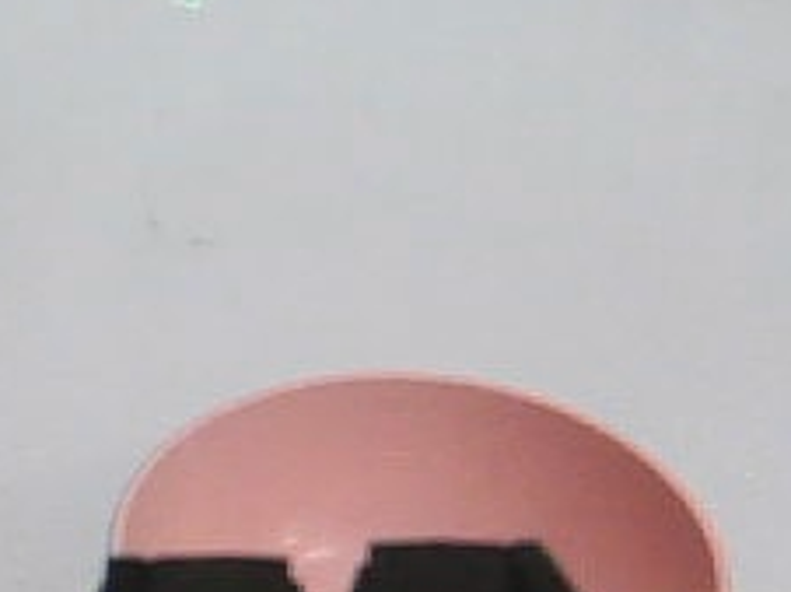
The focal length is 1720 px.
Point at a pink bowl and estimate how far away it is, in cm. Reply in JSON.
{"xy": [309, 474], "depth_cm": 42.9}
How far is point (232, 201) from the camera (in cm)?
63.9
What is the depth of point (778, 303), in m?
0.589
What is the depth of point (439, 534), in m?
0.429
